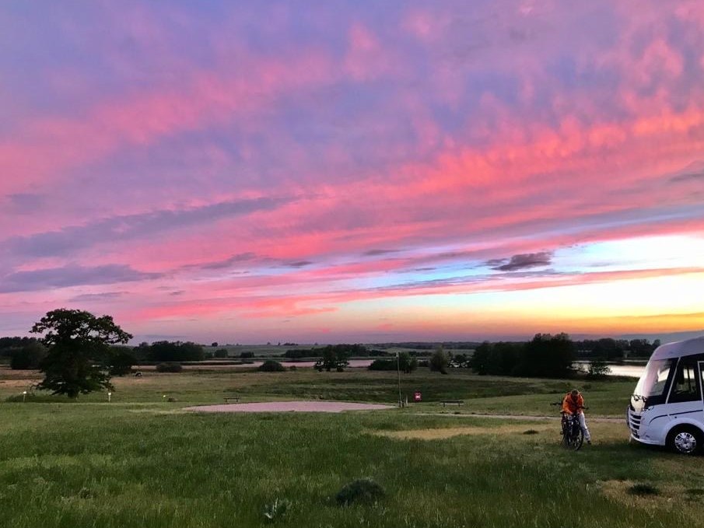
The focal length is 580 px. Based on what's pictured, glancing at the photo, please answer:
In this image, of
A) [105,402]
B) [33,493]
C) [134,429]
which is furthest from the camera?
[105,402]

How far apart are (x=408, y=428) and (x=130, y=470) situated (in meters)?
15.3

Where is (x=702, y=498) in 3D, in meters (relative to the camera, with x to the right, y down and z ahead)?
(7.01, 4.69, 11.46)

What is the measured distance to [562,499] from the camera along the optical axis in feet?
34.4

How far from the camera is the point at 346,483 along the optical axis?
39.6 ft

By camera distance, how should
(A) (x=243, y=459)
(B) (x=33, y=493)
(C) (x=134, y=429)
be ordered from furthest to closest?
(C) (x=134, y=429)
(A) (x=243, y=459)
(B) (x=33, y=493)

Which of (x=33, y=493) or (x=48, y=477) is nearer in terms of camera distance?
(x=33, y=493)

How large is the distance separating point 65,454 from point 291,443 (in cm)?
694

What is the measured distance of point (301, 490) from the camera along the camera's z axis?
38.0 ft

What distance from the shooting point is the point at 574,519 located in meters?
8.88

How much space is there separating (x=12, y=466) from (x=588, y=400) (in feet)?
137

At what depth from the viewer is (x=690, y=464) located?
15108 mm

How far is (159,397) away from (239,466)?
54749 millimetres

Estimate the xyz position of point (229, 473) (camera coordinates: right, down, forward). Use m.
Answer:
(-2.90, 4.97, 13.69)

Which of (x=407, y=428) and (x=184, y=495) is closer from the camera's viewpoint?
(x=184, y=495)

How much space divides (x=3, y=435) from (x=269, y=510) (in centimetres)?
1777

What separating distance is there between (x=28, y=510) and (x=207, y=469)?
516cm

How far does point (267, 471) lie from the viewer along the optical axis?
13898 mm

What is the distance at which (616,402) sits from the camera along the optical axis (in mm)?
42349

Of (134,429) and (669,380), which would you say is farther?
(134,429)

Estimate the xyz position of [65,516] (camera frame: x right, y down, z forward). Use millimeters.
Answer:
(-4537, 4008, 9215)

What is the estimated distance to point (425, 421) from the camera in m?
30.6

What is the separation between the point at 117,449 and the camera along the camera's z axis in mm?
18422
